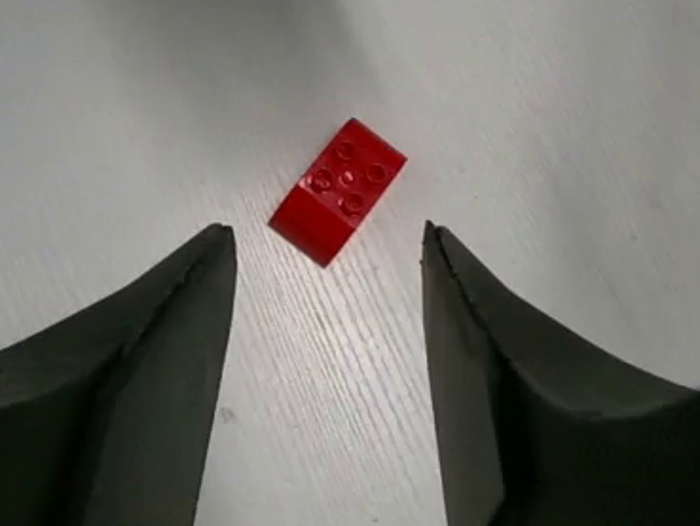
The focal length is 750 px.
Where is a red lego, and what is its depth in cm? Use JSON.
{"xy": [340, 194], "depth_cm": 31.0}
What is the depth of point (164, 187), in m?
0.315
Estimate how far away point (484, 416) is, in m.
0.084
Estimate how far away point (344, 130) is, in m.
0.323
